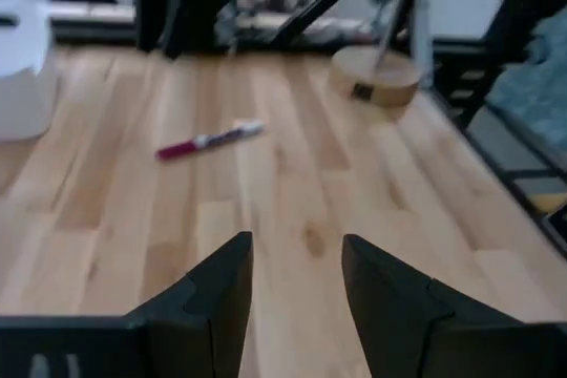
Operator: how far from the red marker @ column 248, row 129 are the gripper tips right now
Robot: Approximately 0.339 m
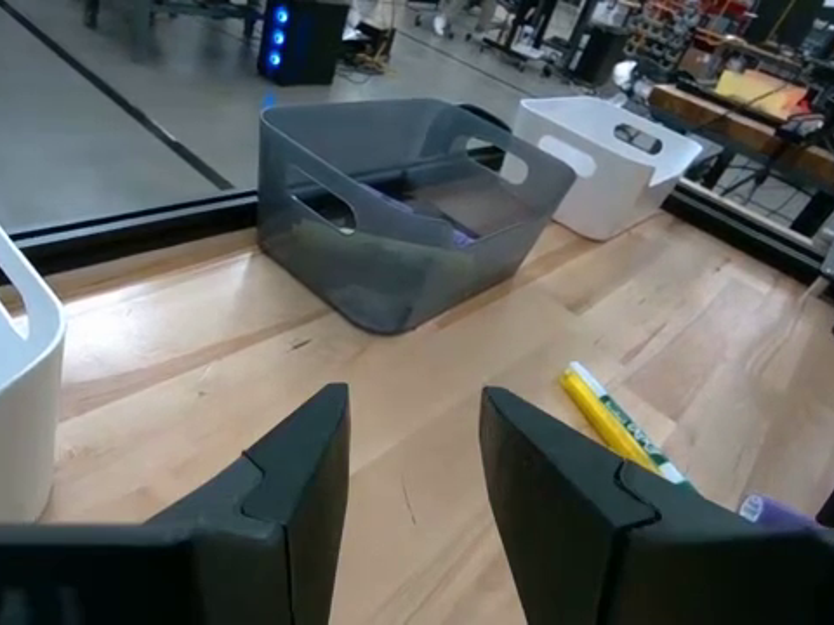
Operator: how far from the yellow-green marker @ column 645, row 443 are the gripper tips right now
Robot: Approximately 0.235 m
